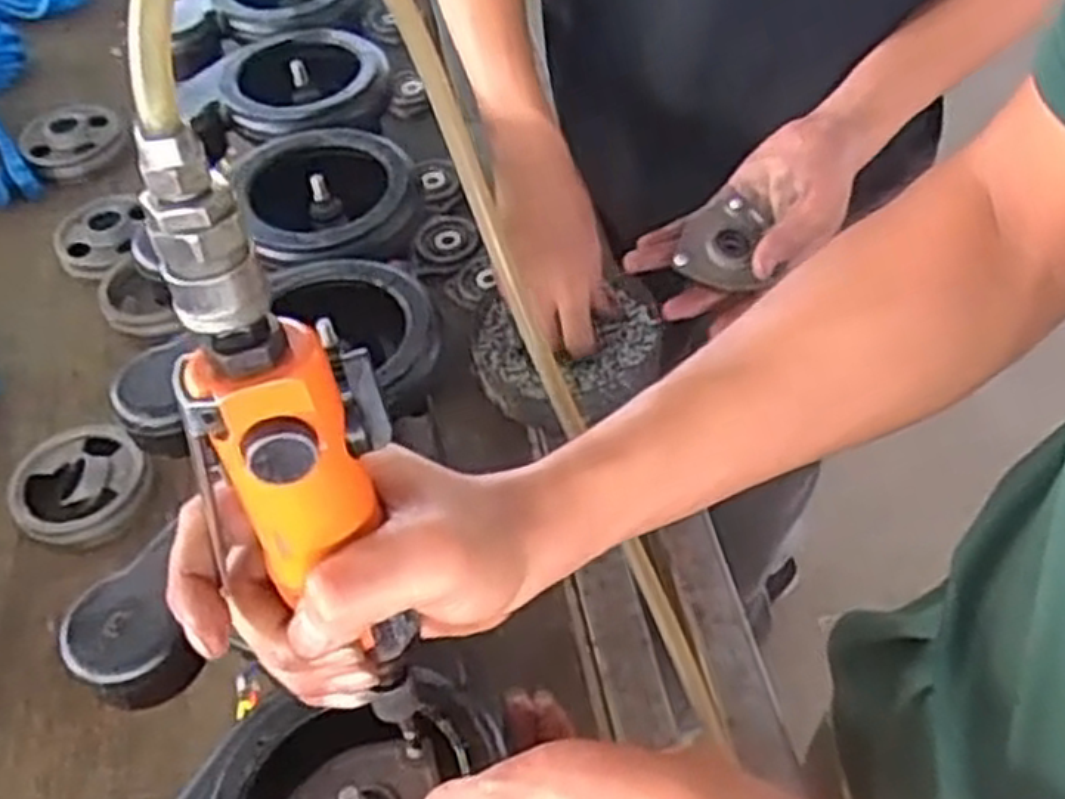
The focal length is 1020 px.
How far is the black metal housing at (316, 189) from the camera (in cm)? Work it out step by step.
Opposite edges: (234, 191), (420, 192)
True size ≈ 11.6 cm
Size in the image = √((420 − 234)² + (192 − 191)²) = 186 px
Depth = focal length × true size / size in the image = 1020 × 11.6 / 186 = 63.6 cm
